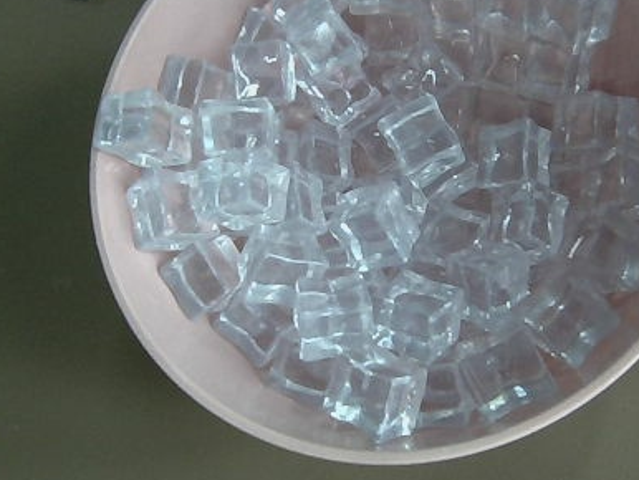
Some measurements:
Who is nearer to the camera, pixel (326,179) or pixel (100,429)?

Pixel (326,179).

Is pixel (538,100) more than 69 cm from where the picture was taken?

Nope.

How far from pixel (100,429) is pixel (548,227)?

21.6 cm.

